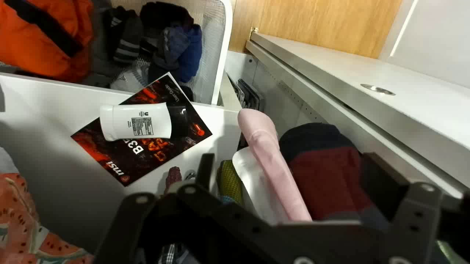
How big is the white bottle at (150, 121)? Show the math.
Physical size ~ 14.6 cm
Edges: (100, 123), (187, 120)
Apparent size = sqrt((187 - 100)**2 + (123 - 120)**2) = 87 px
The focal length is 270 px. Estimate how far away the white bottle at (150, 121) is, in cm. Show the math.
Depth = focal length * physical size / apparent size = 270 * 14.6 / 87 = 45.3 cm
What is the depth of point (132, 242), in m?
0.085
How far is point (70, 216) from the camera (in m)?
0.579
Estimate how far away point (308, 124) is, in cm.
42.1
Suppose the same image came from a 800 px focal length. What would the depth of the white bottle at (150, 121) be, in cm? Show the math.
Depth = focal length * physical size / apparent size = 800 * 14.6 / 87 = 134.3 cm
